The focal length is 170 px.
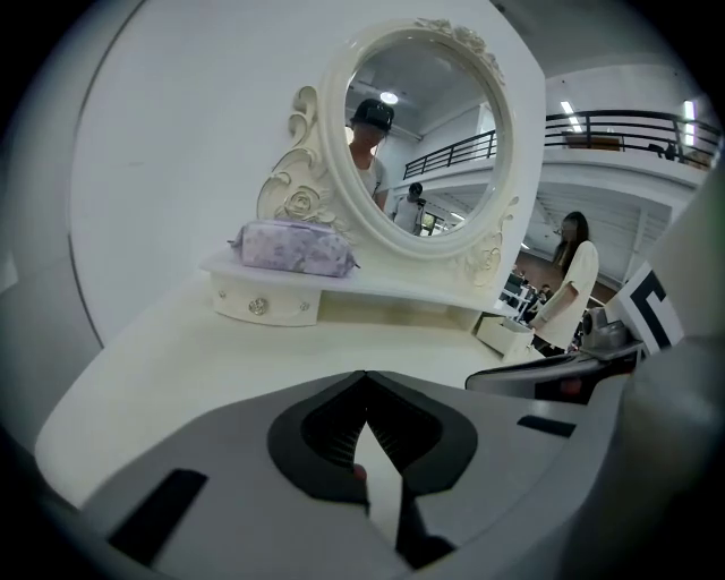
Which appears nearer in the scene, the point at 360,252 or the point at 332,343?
the point at 332,343

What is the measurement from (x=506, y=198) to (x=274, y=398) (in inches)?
24.17

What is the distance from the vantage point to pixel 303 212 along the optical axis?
10.78 inches

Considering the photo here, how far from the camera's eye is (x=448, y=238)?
0.38 m

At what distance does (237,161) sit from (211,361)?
0.32 metres

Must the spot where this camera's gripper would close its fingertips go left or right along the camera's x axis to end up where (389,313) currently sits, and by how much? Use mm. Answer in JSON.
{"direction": "right", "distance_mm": 51}

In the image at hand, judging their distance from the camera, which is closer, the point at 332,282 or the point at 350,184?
the point at 332,282

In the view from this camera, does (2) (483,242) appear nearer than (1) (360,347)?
No

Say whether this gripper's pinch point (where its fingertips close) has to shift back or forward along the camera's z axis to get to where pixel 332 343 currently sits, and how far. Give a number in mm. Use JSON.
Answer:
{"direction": "forward", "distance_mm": 143}

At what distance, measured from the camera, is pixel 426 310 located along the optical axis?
17.96 inches

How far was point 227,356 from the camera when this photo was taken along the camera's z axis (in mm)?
170

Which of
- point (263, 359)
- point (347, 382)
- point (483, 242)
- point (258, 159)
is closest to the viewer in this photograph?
point (347, 382)

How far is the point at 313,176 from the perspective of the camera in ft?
0.87

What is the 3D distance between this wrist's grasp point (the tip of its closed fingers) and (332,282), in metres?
0.15

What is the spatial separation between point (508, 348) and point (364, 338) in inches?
12.70

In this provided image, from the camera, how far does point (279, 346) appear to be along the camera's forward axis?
0.22 meters

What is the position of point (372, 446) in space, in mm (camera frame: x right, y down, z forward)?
(8, 151, 129)

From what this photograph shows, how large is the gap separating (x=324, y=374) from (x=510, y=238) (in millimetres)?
674

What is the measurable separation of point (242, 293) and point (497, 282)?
29.08 inches

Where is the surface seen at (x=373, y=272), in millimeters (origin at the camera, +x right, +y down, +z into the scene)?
(21, -37, 372)

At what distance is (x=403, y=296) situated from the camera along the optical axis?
0.28 m

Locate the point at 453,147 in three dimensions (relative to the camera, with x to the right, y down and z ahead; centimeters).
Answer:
(234.7, -370.2, 341.3)

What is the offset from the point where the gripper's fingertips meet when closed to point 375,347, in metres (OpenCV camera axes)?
(0.011, 0.042, 0.161)

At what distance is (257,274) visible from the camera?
200mm

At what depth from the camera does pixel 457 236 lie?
0.38 m

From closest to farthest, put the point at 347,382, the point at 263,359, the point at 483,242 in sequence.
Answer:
the point at 347,382
the point at 263,359
the point at 483,242

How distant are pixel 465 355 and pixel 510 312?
21.1 centimetres
